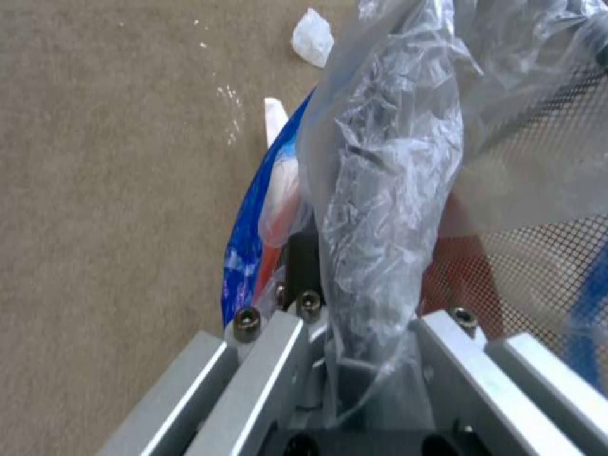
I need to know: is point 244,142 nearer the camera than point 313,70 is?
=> Yes.
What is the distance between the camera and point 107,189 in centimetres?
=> 37.9 cm.
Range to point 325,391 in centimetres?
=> 9.3 cm.
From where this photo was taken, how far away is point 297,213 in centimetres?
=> 13.3 cm.
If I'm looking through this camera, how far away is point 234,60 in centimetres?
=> 50.3 cm.
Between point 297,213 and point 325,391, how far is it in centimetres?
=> 5.8 cm.
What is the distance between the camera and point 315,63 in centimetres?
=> 56.3 cm.
